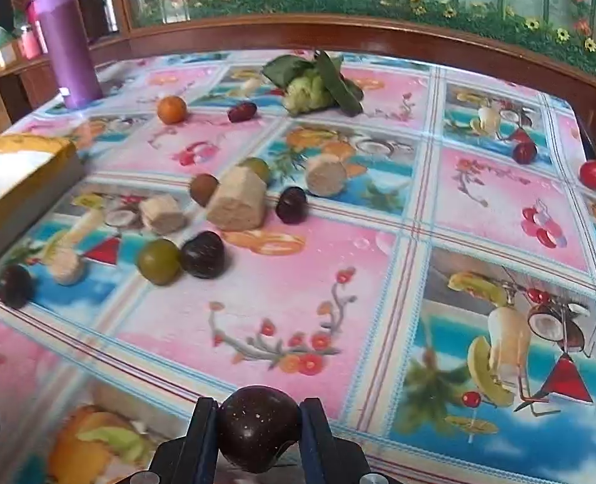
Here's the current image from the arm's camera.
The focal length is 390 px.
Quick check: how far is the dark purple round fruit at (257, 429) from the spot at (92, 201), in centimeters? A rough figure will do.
26 centimeters
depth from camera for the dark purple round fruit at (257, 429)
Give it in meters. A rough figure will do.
0.10 meters
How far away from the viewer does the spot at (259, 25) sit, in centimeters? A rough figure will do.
117 centimeters
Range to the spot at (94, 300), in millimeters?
201 millimeters
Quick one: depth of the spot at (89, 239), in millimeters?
245 millimeters
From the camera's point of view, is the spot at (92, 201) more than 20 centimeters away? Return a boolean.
True
